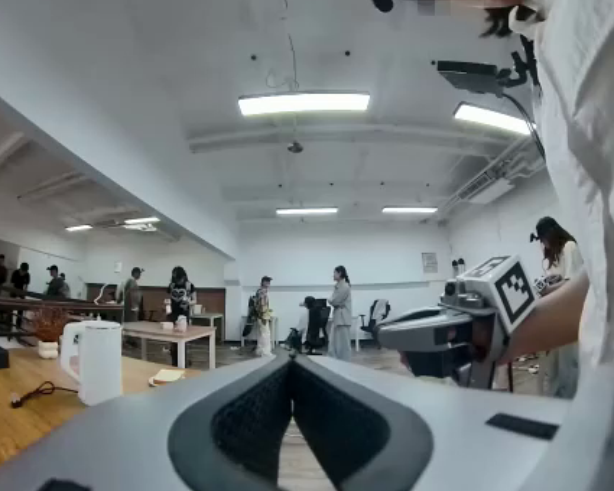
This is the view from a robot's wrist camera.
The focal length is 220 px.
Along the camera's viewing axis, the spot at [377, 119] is 2.9 m out.
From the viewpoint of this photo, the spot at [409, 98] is 2.5 m away.
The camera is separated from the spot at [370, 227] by 5.7 m.
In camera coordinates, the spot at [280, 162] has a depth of 3.8 m.
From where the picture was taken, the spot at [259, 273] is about 5.4 m away.
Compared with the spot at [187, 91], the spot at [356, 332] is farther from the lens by 2.8 m.
